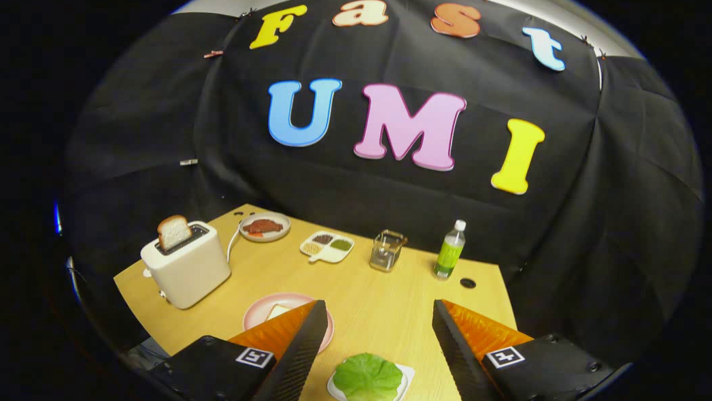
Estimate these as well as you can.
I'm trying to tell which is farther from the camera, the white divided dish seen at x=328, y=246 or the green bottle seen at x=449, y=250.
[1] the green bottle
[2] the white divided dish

2

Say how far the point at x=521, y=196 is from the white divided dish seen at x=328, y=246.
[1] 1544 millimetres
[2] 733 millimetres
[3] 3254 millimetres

2

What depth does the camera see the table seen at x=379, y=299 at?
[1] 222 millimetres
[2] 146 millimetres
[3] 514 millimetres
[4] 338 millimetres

3

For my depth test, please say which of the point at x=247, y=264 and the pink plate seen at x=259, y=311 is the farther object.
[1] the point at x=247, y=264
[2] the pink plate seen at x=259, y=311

1

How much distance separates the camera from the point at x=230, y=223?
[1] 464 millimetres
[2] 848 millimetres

2

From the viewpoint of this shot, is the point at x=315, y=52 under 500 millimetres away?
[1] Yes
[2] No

2

